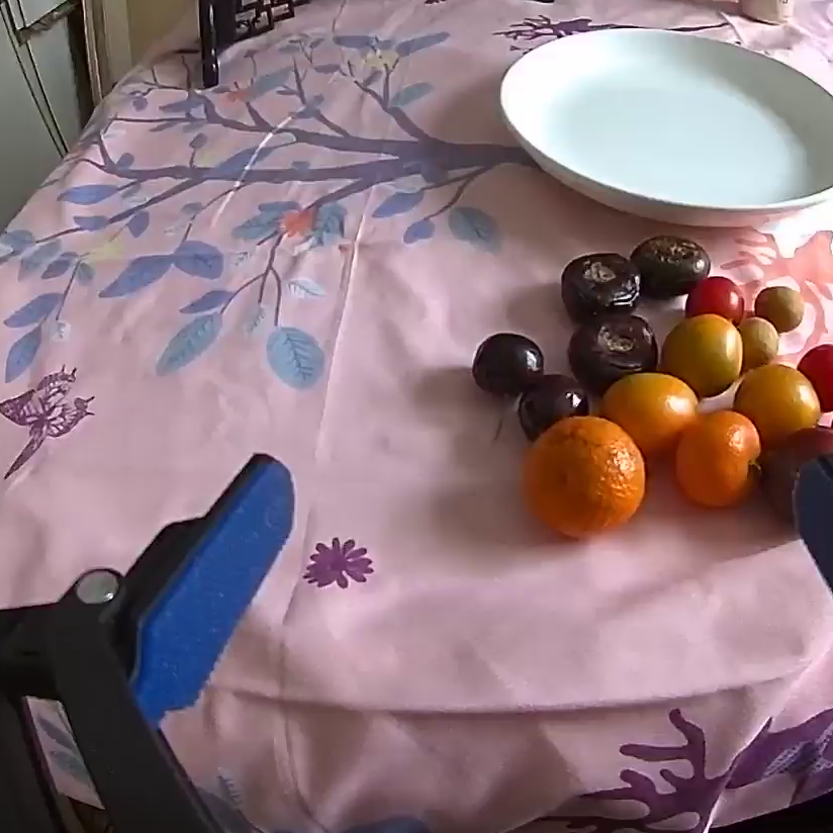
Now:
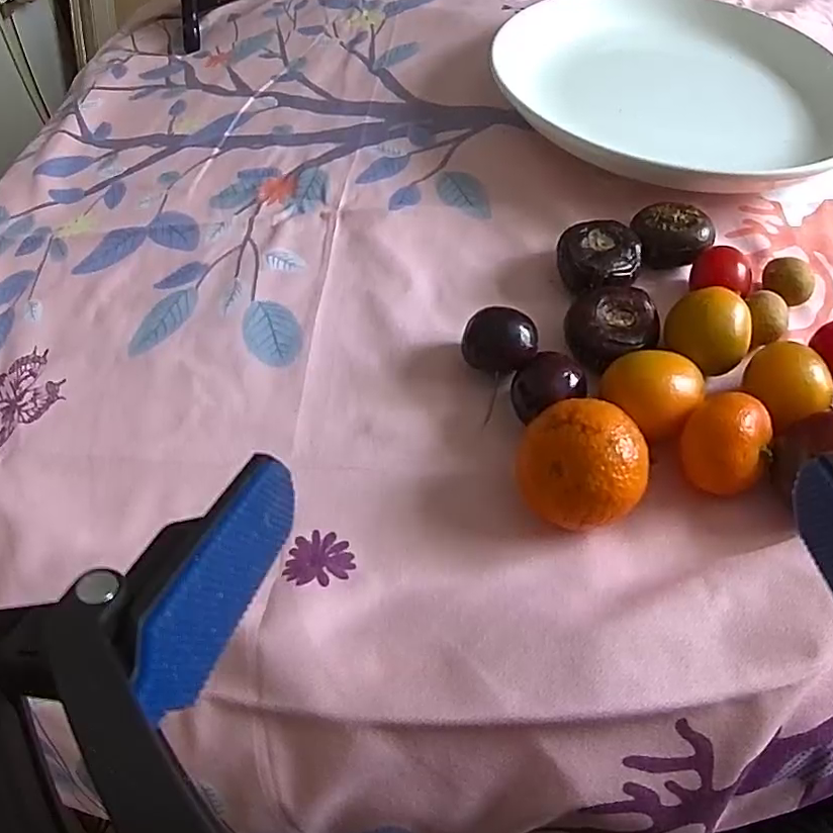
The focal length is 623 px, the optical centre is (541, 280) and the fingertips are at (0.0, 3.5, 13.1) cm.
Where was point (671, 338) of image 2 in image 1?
[668, 362]
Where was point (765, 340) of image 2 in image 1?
[756, 363]
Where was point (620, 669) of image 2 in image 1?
[620, 661]
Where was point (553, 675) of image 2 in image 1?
[559, 667]
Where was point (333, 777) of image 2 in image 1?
[348, 765]
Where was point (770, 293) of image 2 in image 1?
[762, 320]
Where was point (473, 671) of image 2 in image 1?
[484, 663]
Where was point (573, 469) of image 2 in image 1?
[576, 480]
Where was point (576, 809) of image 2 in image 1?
[578, 795]
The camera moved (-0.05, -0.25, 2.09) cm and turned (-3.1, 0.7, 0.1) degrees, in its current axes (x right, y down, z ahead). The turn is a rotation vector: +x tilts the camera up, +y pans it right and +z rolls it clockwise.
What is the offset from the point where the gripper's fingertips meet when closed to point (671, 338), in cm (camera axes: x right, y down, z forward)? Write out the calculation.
Same point in image 1: (668, 362)
Lens distortion: small
Corrected for the turn = (668, 362) rotated by (3.1, -0.7, -0.1) degrees = (660, 328)
Parallax in x = 660 − 671 = -11 px
Pixels from centre = 660 − 541 = 119 px
Depth = (focal length × move right − pixels from centre × move ahead) ÷ parallax = (623 × (-0.05) − 119 × 2.09) ÷ (-11) = (-31.15 − 248.71) ÷ (-11) = -279.86 ÷ (-11) = 25.4 cm
Right of the camera = (x − centre x) × depth ÷ focal length = (671 − 541) × 25.4 ÷ 623 = 5.3 cm
Down from the camera = (y − centre y) × depth ÷ focal length = (338 − 280) × 25.4 ÷ 623 = 2.4 cm
Offset = (right, down, depth) − fingertips = (5.3, 2.4, 25.4) − (0.0, 3.5, 13.1) = (5.3, -1.1, 12.3) cm
Would closing now pinch that exact spot? no
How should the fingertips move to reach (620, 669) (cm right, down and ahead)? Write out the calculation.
Same point in image 1: (620, 661)
Lens distortion: significant, but it mostly cancels in the depth
Corrected for the turn = (620, 661) rotated by (3.1, -0.7, -0.1) degrees = (611, 615)
Parallax in y = 615 − 669 = -54 px
Pixels from centre = 615 − 280 = 335 px
Depth = (focal length × move down − pixels from centre × move ahead) ÷ parallax = (623 × (-0.25) − 335 × 2.09) ÷ (-54) = (-155.75 − 700.15) ÷ (-54) = -855.9 ÷ (-54) = 15.8 cm
Right of the camera ≈ 2.4 cm
Down from the camera ≈ 11.6 cm
Offset = (right, down, depth) − fingertips = (2.4, 11.6, 15.8) − (0.0, 3.5, 13.1) = (2.4, 8.1, 2.7) cm
Would closing now pinch that exact spot? no
